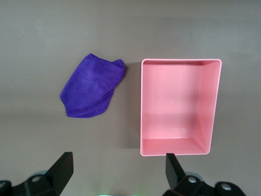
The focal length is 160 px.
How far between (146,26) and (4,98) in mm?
570

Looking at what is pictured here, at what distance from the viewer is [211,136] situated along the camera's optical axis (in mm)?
530

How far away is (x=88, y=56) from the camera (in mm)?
537

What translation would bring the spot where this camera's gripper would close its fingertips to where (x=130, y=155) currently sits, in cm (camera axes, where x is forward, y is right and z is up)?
(48.1, 0.9, -17.4)

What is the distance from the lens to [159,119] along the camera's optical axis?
23.84 inches

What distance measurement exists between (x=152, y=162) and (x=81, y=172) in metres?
0.30

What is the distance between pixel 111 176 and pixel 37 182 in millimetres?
630

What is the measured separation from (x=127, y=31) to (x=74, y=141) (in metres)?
0.46

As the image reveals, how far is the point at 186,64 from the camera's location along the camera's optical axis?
1.833 feet

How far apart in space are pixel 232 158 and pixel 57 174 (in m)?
0.76

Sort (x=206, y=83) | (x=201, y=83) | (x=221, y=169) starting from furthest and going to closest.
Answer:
(x=221, y=169) → (x=201, y=83) → (x=206, y=83)

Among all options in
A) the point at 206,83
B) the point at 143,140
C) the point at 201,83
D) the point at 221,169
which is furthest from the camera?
the point at 221,169

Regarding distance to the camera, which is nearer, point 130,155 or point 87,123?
point 87,123

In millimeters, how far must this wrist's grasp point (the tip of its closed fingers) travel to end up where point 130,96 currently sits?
425

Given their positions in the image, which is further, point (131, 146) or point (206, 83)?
point (131, 146)

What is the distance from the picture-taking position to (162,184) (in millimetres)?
687

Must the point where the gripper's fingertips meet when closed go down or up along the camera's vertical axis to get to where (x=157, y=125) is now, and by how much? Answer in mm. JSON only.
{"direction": "down", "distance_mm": 43}

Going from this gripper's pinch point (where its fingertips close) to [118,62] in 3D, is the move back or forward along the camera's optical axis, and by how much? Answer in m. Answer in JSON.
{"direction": "forward", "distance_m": 0.384}

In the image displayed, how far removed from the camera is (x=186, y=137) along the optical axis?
2.070 feet

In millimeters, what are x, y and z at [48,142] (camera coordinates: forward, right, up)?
(619, -327, -176)

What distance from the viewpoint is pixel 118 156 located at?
0.64 metres

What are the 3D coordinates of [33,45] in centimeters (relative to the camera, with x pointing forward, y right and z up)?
(52.8, -32.9, 17.9)

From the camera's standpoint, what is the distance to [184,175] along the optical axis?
11.3 centimetres

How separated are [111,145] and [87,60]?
34.0 cm

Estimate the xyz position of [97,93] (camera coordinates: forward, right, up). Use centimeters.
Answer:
(56.7, -12.3, 1.9)

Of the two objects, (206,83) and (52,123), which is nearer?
(206,83)

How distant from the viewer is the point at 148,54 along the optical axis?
0.55 metres
